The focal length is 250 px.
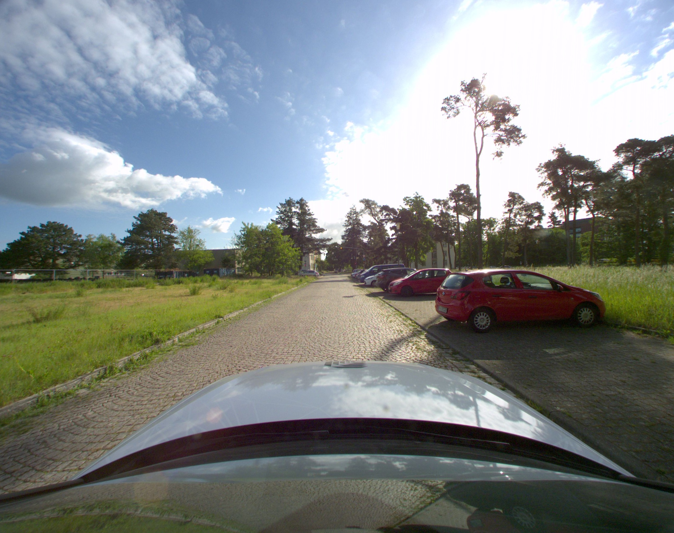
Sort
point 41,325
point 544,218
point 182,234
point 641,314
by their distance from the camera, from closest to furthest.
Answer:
1. point 641,314
2. point 41,325
3. point 544,218
4. point 182,234

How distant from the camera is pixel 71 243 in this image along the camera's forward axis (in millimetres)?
71339

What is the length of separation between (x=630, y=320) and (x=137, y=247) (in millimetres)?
83200

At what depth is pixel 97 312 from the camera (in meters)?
10.2

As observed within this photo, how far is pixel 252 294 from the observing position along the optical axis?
15678mm

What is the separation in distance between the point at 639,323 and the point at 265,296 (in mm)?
13630

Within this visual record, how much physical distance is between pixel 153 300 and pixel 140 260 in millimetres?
61577

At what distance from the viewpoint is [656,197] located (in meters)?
41.7

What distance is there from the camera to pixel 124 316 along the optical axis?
8.27m

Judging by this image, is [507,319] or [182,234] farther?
[182,234]

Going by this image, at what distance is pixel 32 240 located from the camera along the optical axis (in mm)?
63735

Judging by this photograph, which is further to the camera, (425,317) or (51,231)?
(51,231)

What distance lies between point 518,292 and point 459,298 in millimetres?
1362

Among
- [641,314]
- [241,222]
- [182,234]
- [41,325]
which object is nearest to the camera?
[641,314]

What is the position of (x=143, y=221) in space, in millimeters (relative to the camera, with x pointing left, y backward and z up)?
(51451, -65391, 11079)

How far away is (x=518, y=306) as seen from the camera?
6.01 m

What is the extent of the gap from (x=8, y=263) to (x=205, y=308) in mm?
97068

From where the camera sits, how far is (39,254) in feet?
213

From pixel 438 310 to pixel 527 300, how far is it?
2064 millimetres

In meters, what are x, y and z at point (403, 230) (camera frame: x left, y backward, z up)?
(-11.82, -47.90, 6.41)

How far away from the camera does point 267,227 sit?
149ft

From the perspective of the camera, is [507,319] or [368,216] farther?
[368,216]

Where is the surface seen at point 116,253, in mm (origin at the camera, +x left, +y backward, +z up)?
(62747, -70320, 3074)
